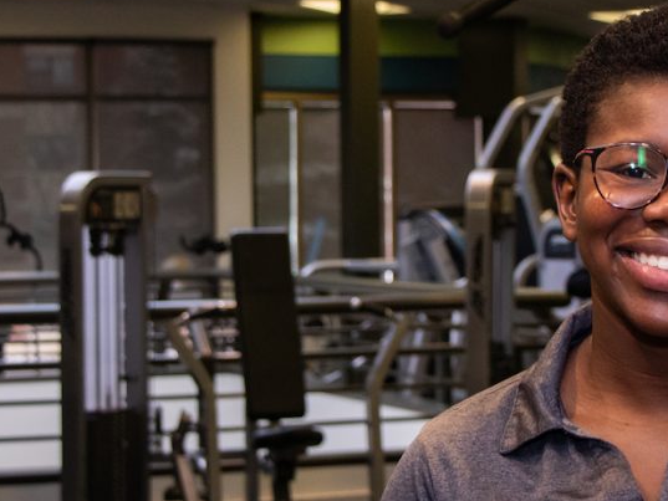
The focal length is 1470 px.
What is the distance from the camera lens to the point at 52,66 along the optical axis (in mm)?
13242

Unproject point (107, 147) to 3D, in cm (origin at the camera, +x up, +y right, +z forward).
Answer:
(95, -208, 1351)

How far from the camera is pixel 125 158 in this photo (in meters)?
13.6

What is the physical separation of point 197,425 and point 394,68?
10416mm

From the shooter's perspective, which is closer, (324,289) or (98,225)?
(98,225)

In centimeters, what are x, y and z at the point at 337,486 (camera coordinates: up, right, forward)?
(-83, 1, 516)

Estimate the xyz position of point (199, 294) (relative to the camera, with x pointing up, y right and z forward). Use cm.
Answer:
(-37, -114, 1243)

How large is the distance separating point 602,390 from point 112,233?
2.95 metres

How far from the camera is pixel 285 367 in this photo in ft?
13.8

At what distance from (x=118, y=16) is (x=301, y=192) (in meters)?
2.46

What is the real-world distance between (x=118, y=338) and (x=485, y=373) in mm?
1093

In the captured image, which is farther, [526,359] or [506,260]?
[526,359]

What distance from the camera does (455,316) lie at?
678 centimetres

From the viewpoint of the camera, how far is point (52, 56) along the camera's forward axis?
13.2 m

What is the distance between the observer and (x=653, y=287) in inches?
37.0

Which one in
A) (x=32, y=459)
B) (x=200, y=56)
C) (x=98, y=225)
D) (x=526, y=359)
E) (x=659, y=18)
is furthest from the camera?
(x=200, y=56)

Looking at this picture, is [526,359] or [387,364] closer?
[387,364]

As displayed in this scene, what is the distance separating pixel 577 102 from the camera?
1.02 meters

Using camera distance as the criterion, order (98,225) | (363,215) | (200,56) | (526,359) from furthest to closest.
(200,56) → (363,215) → (526,359) → (98,225)

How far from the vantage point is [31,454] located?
5695mm

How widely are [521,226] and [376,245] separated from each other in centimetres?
220

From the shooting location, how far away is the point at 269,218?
14093 mm

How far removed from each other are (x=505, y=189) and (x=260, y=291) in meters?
0.77
